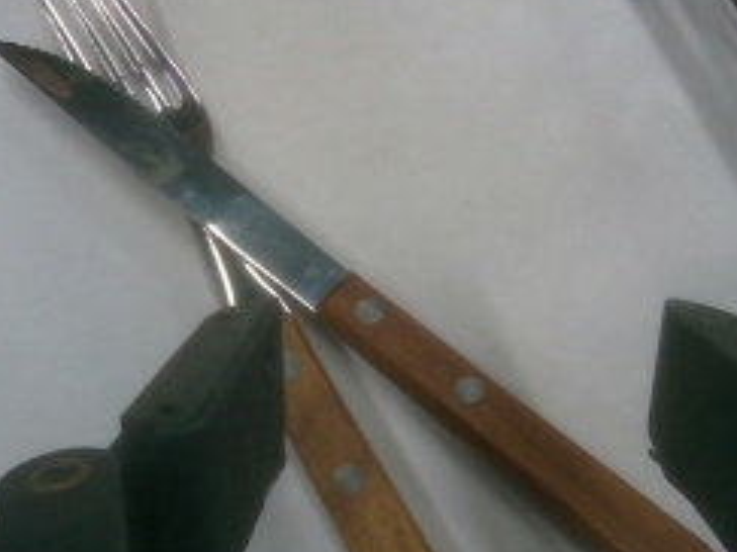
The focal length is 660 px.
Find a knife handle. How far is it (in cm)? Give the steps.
Location: (653, 547)
Edges: (499, 463), (538, 417)
Size in the image = √((538 - 499)² + (463 - 417)²) = 60 px
True size ≈ 1.3 cm
Depth = focal length × true size / size in the image = 660 × 1.3 / 60 = 14.3 cm
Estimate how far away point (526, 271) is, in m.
0.158
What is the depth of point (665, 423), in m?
0.095
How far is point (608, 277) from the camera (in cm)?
15.7
